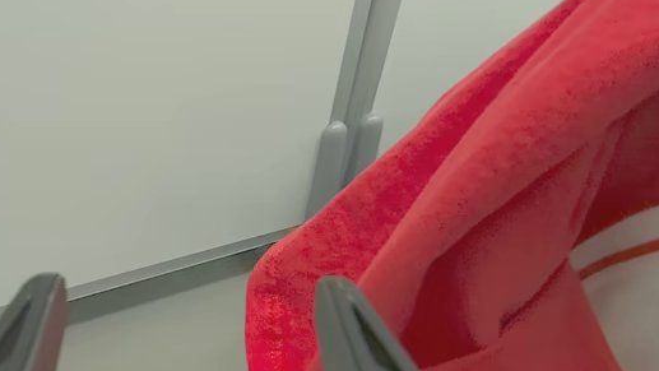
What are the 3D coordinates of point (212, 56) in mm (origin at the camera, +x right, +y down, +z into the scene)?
(-125, -141, 684)

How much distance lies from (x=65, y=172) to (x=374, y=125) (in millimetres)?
446

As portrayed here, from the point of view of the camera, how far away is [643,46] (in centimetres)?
13.5

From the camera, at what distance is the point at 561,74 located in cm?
14.3

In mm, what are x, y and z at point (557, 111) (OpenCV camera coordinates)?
(45, -14, 142)

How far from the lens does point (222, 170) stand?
0.77m

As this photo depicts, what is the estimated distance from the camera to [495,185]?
0.484 ft

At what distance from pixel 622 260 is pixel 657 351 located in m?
0.03

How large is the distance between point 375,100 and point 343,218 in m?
0.71

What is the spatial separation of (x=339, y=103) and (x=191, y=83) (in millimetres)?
237

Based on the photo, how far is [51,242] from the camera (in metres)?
0.64

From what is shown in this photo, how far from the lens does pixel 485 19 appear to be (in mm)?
971

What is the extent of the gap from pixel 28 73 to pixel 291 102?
33.9 cm

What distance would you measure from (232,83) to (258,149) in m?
0.11

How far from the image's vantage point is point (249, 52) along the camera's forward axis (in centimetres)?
71.7

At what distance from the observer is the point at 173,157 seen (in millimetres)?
709

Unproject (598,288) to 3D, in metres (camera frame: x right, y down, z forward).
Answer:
(0.085, 0.034, 0.221)

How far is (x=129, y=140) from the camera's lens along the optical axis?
0.66 m
